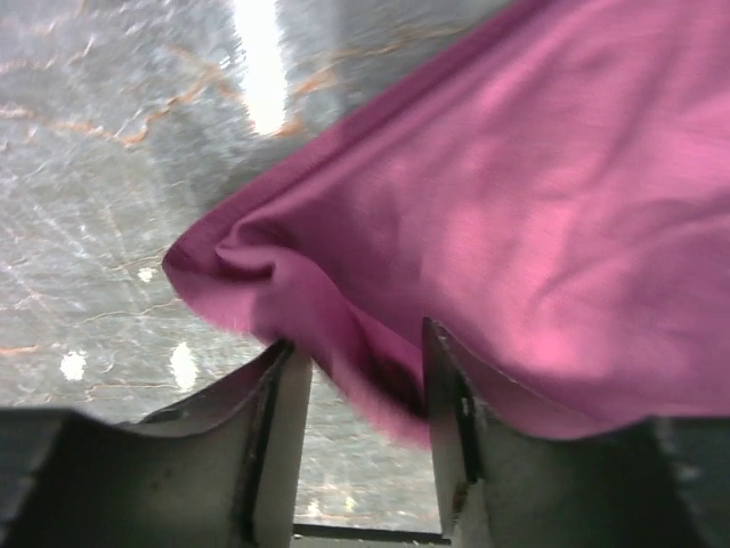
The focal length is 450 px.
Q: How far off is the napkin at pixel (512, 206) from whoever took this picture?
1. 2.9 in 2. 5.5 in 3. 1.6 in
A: 2
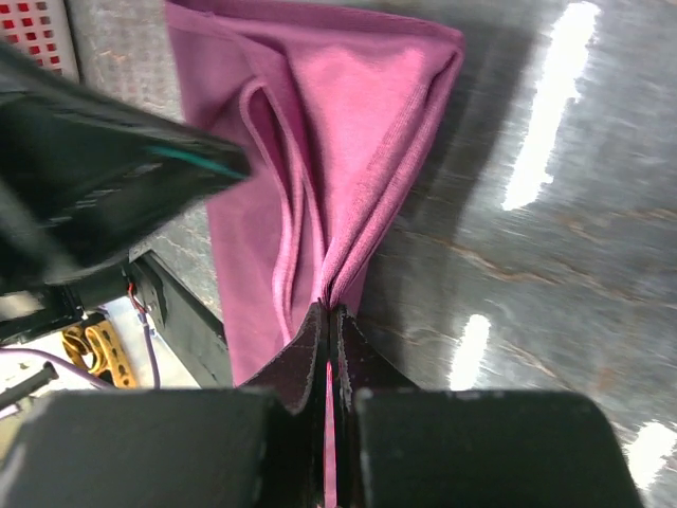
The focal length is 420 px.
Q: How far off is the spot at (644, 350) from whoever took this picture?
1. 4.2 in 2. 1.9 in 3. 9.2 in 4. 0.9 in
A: 1
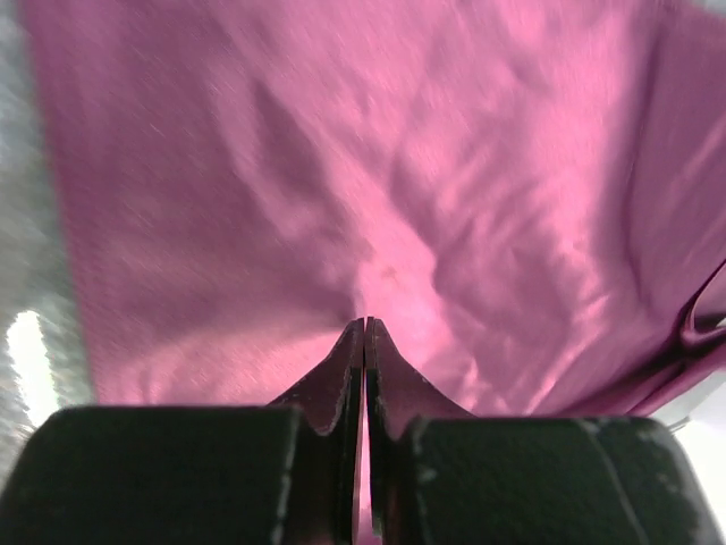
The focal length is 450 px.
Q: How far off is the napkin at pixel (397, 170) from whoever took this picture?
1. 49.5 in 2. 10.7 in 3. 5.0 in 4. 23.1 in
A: 3
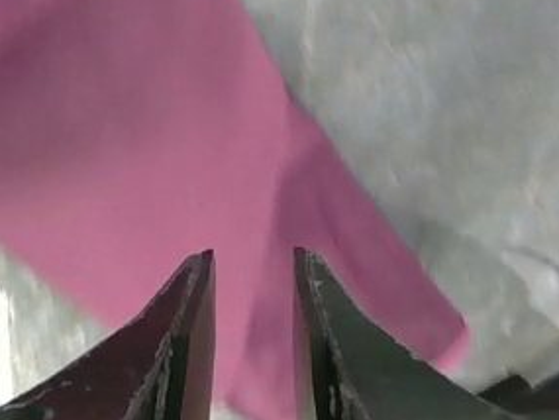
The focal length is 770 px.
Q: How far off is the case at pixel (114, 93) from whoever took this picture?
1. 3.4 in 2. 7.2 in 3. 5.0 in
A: 2
